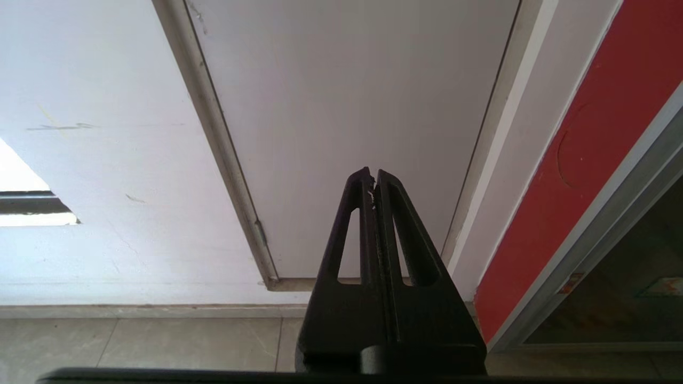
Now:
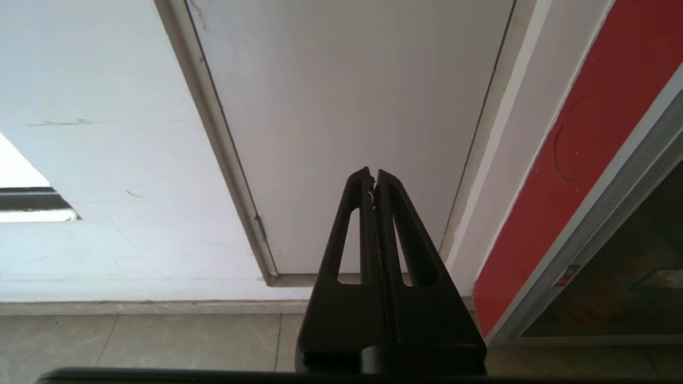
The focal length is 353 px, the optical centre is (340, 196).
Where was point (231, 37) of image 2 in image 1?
[232, 41]
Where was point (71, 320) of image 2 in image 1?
[70, 323]
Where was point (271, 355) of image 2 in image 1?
[271, 360]
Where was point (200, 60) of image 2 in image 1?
[201, 64]
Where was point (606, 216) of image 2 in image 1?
[612, 224]
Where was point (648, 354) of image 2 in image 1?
[652, 361]
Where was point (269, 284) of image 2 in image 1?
[269, 288]
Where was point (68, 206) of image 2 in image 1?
[67, 209]
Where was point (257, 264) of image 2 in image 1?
[258, 268]
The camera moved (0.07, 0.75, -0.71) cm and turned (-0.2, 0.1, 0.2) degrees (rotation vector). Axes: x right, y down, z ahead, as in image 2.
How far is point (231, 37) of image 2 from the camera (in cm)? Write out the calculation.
Match in image 1: (232, 41)
Lens distortion: small
Corrected for the turn = (232, 41) rotated by (0.2, -0.1, -0.2) degrees = (231, 40)
Parallax in y = 40 - 37 = 3 px, too small to triangulate
Depth ≈ 57.2 cm
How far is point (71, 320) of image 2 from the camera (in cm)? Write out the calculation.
Match in image 1: (70, 323)
Lens distortion: small
Corrected for the turn = (70, 323) rotated by (0.2, -0.1, -0.2) degrees = (70, 323)
Parallax in y = 323 - 320 = 3 px, too small to triangulate
Depth ≈ 125.0 cm
